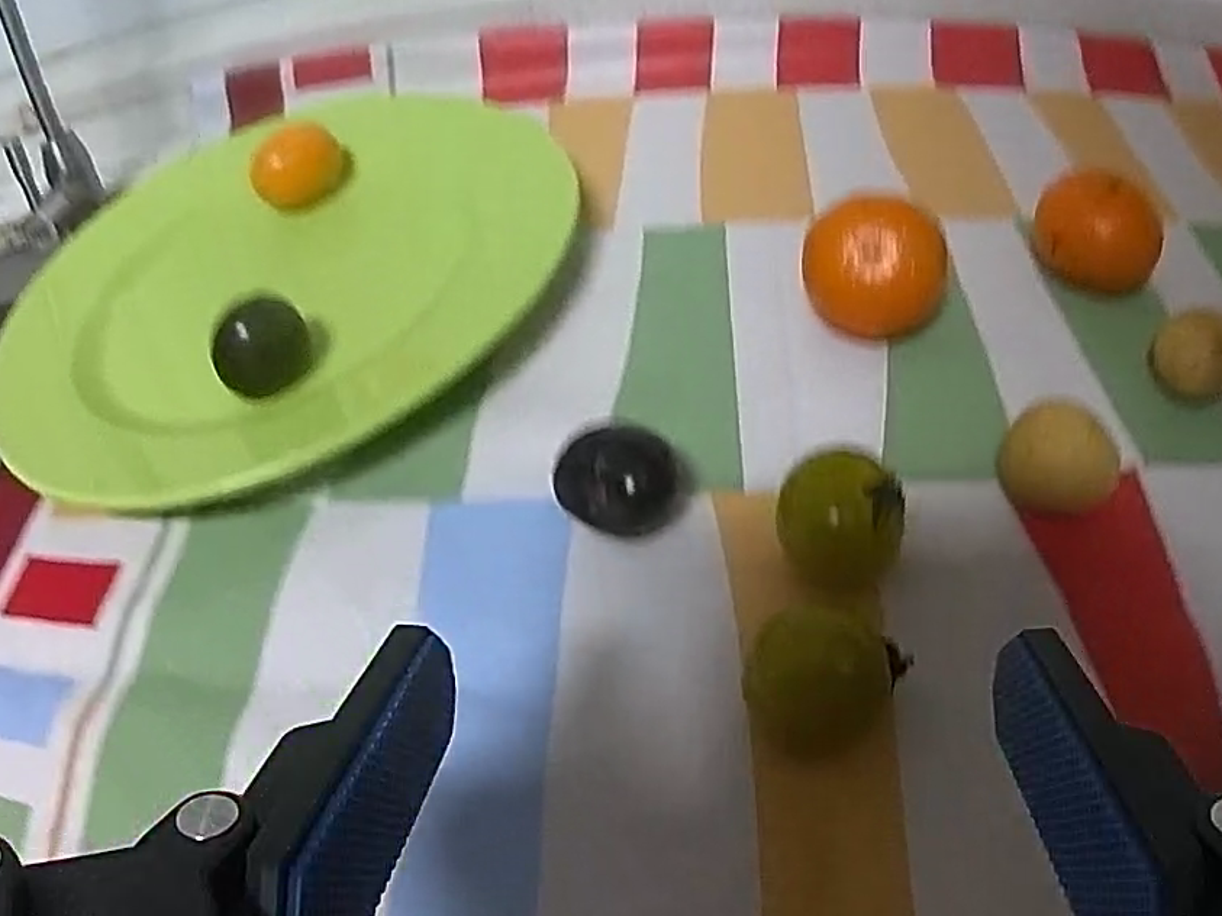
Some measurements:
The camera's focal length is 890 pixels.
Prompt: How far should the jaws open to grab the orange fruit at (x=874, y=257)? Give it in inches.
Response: 1.5 inches

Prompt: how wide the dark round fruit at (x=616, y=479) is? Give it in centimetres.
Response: 2.8 centimetres

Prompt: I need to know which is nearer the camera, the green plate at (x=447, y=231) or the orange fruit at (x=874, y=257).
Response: The orange fruit

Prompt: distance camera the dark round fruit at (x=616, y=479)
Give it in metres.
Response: 0.188 metres

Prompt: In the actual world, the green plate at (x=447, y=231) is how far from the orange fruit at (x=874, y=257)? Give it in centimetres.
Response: 14.5 centimetres

